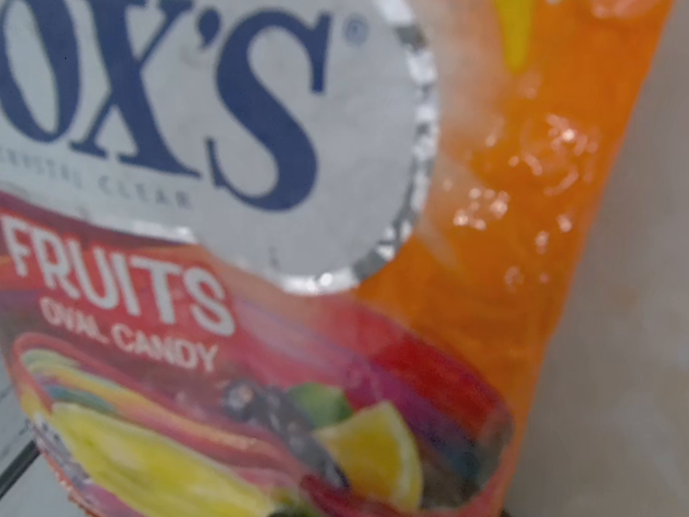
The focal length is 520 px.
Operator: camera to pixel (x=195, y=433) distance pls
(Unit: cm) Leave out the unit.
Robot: 9.1
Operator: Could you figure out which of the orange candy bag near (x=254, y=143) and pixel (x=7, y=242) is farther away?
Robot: pixel (x=7, y=242)
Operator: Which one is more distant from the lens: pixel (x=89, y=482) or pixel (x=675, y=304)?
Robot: pixel (x=89, y=482)
